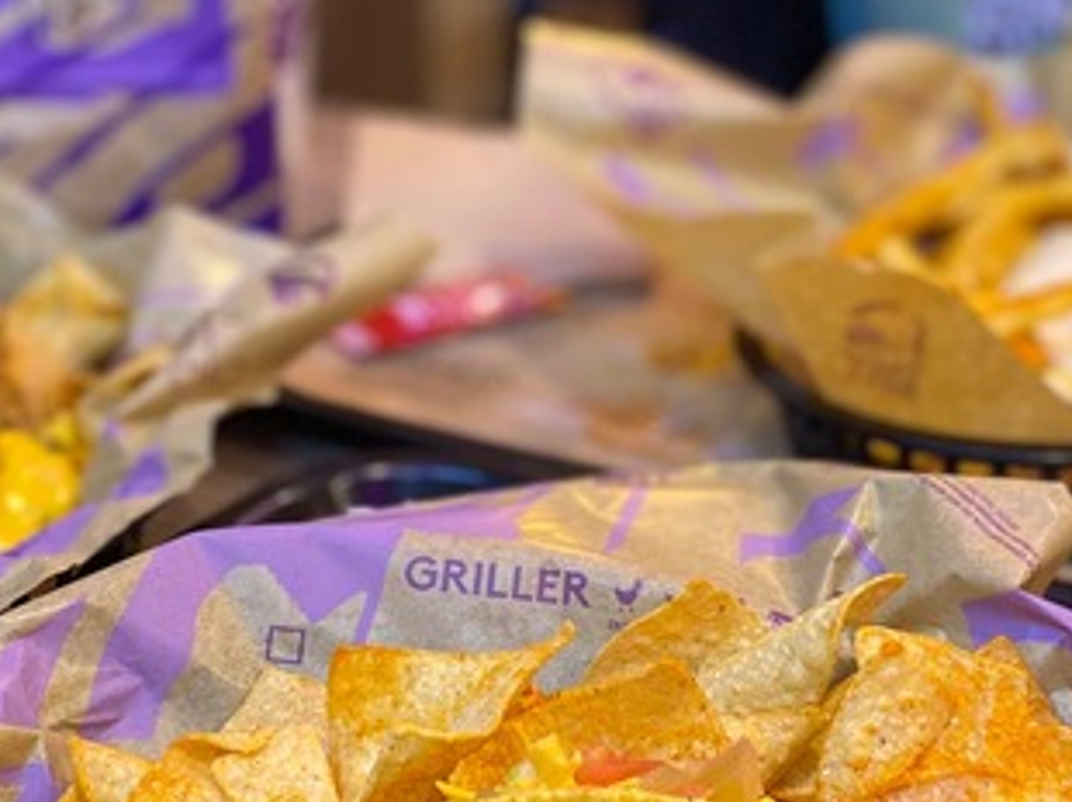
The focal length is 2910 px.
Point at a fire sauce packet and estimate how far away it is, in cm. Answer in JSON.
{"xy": [447, 312], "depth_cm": 91.0}
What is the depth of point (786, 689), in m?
0.59
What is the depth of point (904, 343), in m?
0.74
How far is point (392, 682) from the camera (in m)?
0.58
